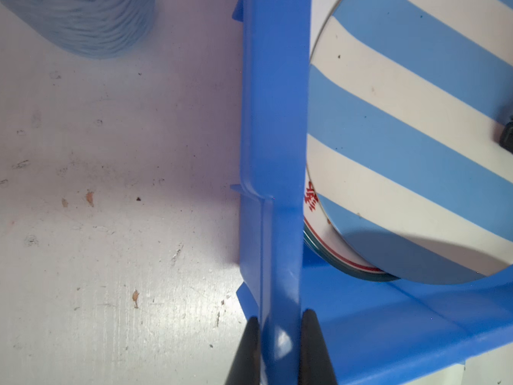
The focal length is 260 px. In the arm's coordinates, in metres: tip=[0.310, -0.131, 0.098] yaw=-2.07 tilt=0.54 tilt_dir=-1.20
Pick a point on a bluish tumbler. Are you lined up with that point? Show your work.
Bluish tumbler: at (88, 5)
Spot straight below the gripper: (261, 336)
Error right in the image ≈ -0.055 m
Error up in the image ≈ 0.112 m
Image right, in the arm's axes = (cos(yaw), sin(yaw)) = (cos(-2.07), sin(-2.07)) = (-0.479, -0.878)
Image up, in the arm's axes = (-sin(yaw), cos(yaw)) = (0.878, -0.479)
Move = error right · image right + error up · image up = -0.055 · (-0.479, -0.878) + 0.112 · (0.878, -0.479) = (0.125, -0.005) m
New position = tip + move = (0.310, -0.131) + (0.125, -0.005) = (0.435, -0.136) m
Distance to move = √(0.125² + (-0.005)²) = 0.125 m
Lined up (within 0.02 m)? 0.125 ≥ 0.02, so no
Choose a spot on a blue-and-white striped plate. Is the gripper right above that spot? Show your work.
Blue-and-white striped plate: at (449, 48)
Spot straight below the gripper: (261, 336)
Error right in the image ≈ 0.136 m
Error up in the image ≈ 0.129 m
Image right, in the arm's axes = (cos(yaw), sin(yaw)) = (cos(-2.07), sin(-2.07)) = (-0.479, -0.878)
Image up, in the arm's axes = (-sin(yaw), cos(yaw)) = (0.878, -0.479)
Move = error right · image right + error up · image up = 0.136 · (-0.479, -0.878) + 0.129 · (0.878, -0.479) = (0.048, -0.181) m
New position = tip + move = (0.310, -0.131) + (0.048, -0.181) = (0.358, -0.312) m
Distance to move = √(0.048² + (-0.181)²) = 0.187 m
Lined up (within 0.02 m)? 0.187 ≥ 0.02, so no
